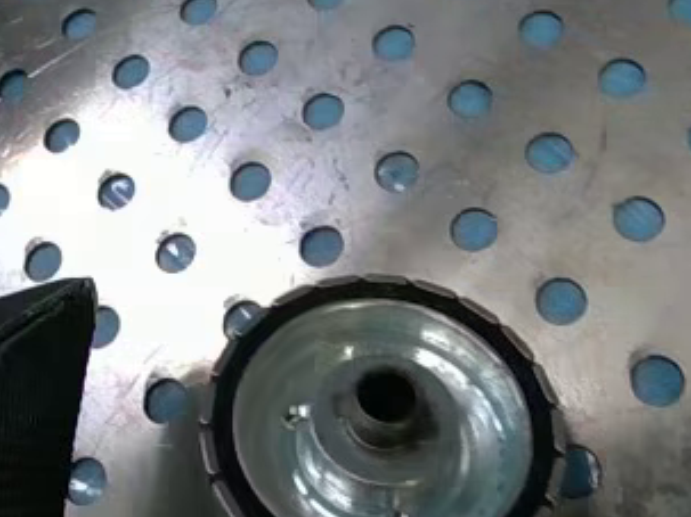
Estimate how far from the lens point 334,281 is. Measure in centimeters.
I'd estimate 10.4 cm.

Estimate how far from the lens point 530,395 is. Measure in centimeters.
I'd estimate 9.3 cm.

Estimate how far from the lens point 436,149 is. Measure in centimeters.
I'd estimate 12.9 cm.

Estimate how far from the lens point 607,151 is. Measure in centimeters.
I'd estimate 12.5 cm.

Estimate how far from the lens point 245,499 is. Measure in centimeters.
I'd estimate 9.2 cm.

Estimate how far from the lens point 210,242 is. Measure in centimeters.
I'd estimate 12.9 cm.

